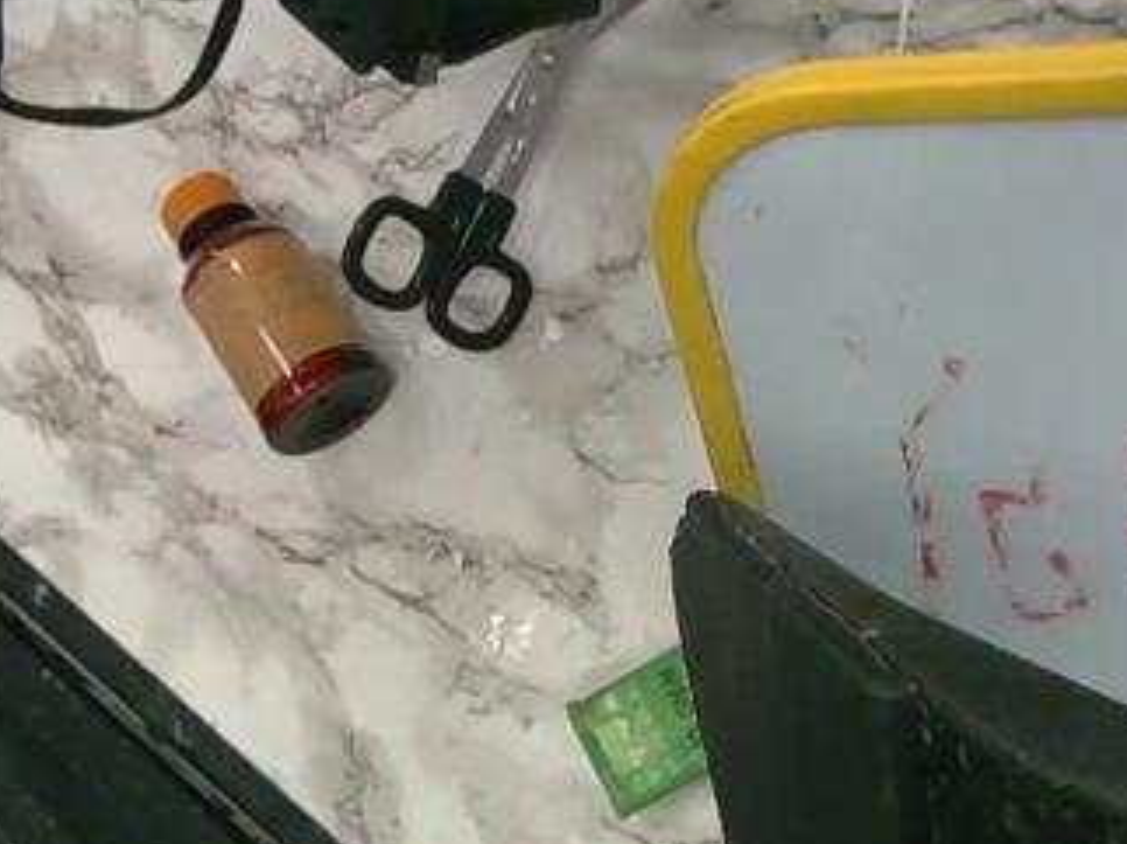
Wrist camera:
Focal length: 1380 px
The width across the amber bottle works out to 44 millimeters.
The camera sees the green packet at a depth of 374 millimeters.
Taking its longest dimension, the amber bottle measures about 104 millimeters.
